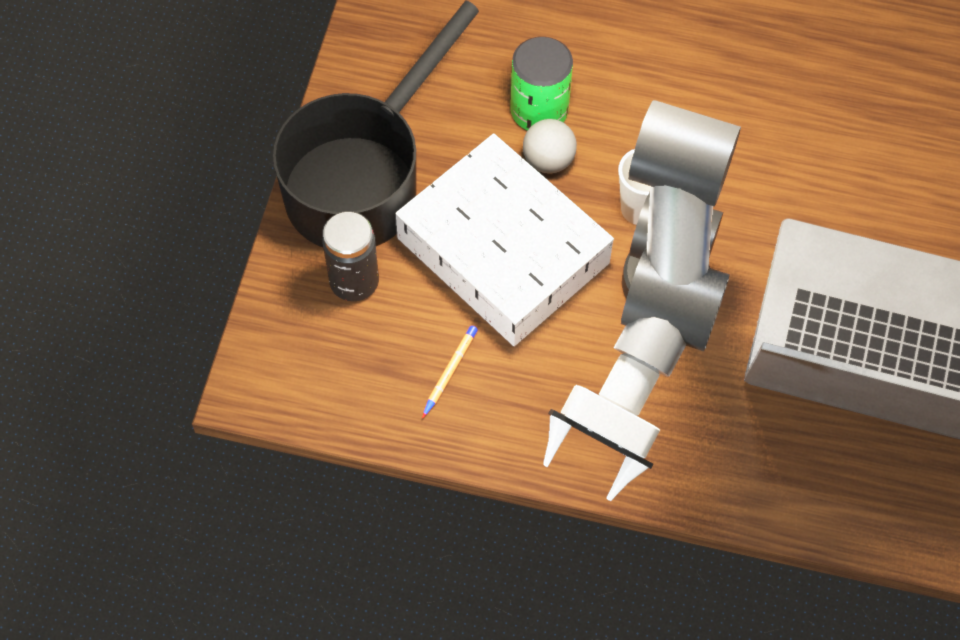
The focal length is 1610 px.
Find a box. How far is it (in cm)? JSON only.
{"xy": [504, 239], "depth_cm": 189.5}
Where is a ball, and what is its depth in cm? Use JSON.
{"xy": [549, 146], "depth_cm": 195.4}
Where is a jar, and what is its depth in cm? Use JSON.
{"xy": [350, 256], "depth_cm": 182.6}
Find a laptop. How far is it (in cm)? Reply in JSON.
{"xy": [861, 326], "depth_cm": 190.0}
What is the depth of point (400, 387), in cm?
187.7
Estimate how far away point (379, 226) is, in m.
1.921
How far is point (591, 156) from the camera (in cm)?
202.0
